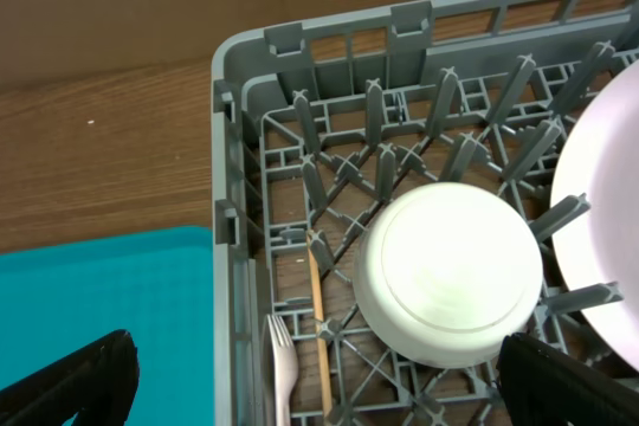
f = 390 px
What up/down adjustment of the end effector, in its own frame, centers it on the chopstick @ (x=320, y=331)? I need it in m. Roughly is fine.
down: 0.12m
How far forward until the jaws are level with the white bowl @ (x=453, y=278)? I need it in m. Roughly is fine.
0.11m
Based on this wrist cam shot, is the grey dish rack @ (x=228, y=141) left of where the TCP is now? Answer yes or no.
yes
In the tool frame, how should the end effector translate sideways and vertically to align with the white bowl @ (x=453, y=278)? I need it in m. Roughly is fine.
right: 0.07m / down: 0.05m
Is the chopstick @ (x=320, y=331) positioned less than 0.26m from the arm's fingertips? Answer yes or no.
yes
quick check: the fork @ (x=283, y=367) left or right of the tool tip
left
